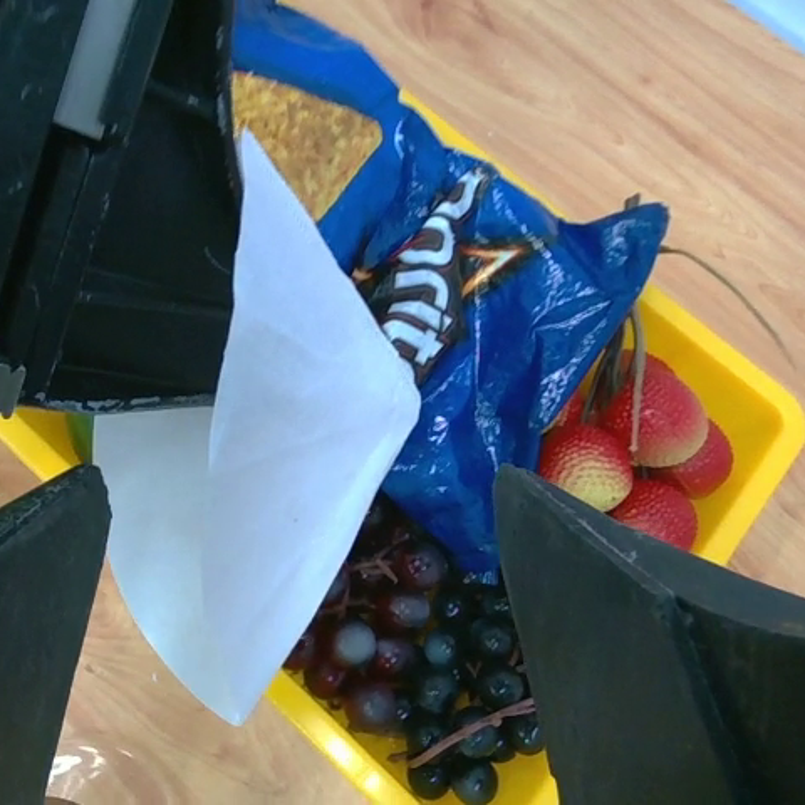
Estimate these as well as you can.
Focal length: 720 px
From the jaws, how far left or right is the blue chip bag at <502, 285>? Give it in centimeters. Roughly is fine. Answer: 9 centimetres to the right
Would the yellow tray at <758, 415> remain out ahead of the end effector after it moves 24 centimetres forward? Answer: Nope
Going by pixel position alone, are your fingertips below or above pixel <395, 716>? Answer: Above
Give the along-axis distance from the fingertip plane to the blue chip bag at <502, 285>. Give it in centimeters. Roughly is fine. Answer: Approx. 14 centimetres
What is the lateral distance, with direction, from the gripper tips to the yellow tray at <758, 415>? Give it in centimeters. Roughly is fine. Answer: 21 centimetres to the right
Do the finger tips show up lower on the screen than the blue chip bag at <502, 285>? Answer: Yep
